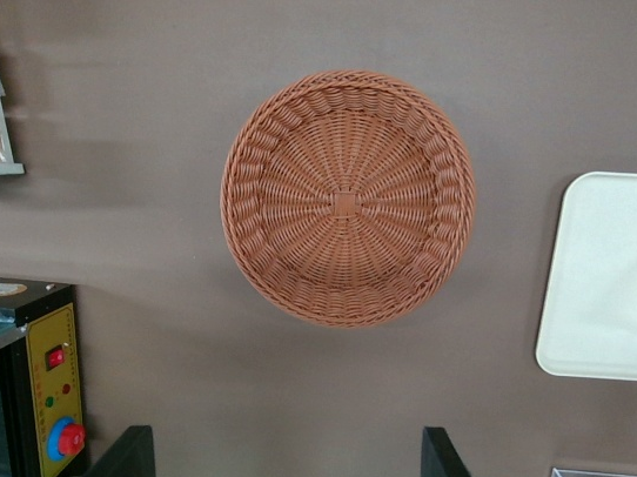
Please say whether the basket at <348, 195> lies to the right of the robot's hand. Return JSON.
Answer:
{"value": true}
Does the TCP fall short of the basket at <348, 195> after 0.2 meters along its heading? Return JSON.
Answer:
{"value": true}
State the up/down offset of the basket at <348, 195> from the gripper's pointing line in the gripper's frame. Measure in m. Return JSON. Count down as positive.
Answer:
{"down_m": -0.098}
